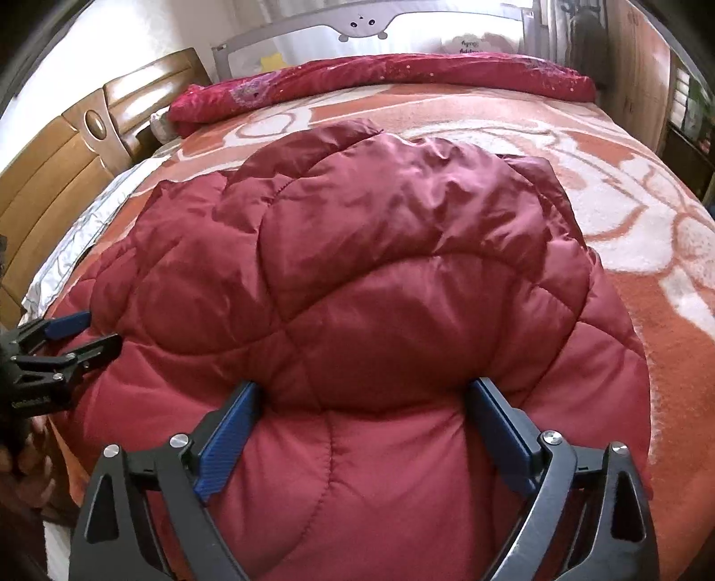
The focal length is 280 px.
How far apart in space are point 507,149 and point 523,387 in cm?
39.6

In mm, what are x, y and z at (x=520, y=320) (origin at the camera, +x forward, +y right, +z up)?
(99, 64, -6)

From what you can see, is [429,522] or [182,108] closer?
[429,522]

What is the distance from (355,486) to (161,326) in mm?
118

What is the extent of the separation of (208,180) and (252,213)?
0.146m

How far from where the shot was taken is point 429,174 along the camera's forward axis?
0.129m

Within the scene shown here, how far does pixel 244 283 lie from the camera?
10.8 centimetres

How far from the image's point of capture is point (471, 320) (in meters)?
0.101

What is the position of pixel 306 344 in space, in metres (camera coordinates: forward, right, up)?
(0.104, -0.022, -0.015)

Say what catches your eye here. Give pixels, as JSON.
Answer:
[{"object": "wooden headboard", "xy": [66, 148]}]

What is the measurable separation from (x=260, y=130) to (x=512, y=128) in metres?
0.602

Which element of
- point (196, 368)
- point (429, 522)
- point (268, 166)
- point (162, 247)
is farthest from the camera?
point (268, 166)

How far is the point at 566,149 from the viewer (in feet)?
1.080

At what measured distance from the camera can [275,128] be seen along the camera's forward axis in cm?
55.8

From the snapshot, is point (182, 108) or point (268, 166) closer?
point (268, 166)

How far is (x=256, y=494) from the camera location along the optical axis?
0.080 metres

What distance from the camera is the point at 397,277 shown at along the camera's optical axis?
0.104 meters

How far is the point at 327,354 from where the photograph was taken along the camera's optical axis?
103 mm
